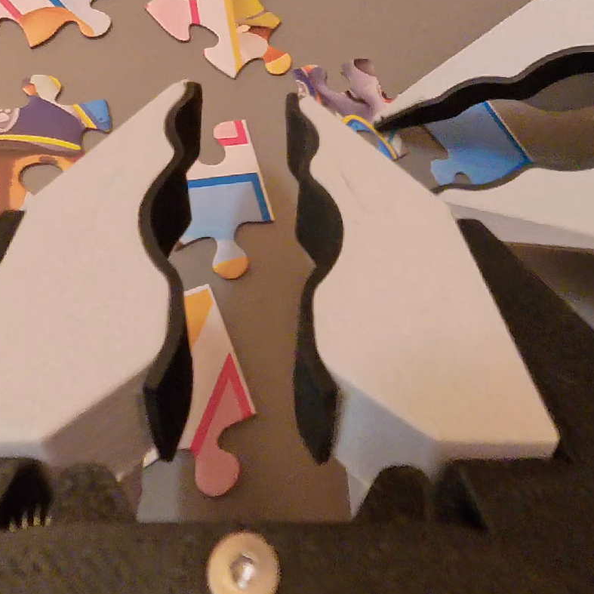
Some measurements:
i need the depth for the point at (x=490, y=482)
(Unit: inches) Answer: 2.7 inches.
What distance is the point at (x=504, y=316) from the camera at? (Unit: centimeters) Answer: 8.3 centimeters.
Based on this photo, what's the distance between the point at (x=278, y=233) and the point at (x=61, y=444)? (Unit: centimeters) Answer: 13.0 centimeters.
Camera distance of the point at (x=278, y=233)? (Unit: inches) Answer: 7.5 inches.
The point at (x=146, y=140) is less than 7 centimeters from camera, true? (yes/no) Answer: No.
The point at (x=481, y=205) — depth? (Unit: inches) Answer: 6.9 inches.
